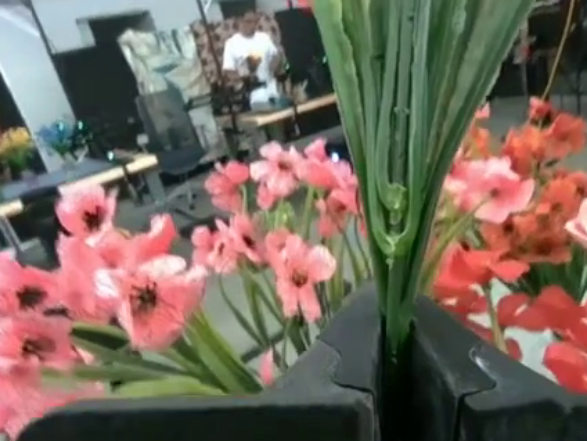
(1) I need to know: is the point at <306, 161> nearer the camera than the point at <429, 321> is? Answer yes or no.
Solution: No
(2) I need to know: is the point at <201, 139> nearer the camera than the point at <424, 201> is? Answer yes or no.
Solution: No
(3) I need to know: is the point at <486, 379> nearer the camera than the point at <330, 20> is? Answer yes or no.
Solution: Yes
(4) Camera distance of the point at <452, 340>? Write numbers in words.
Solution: Three inches
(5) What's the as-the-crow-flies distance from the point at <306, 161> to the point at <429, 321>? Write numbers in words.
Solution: Seven inches
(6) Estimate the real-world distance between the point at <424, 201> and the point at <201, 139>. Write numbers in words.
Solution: One hundred forty-four inches
